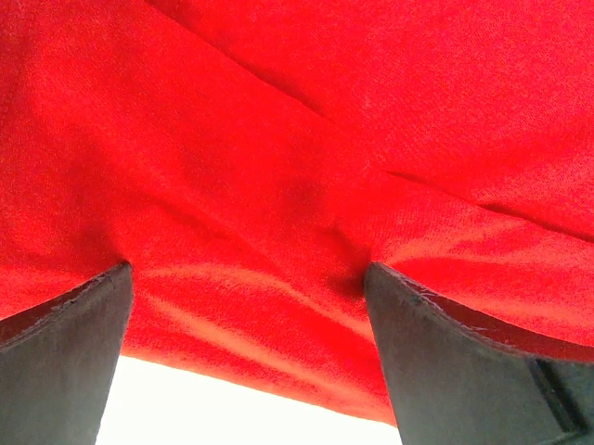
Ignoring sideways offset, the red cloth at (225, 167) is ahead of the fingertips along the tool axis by 0.02 m.
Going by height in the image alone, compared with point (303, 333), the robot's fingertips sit higher.
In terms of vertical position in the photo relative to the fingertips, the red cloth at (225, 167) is further up.
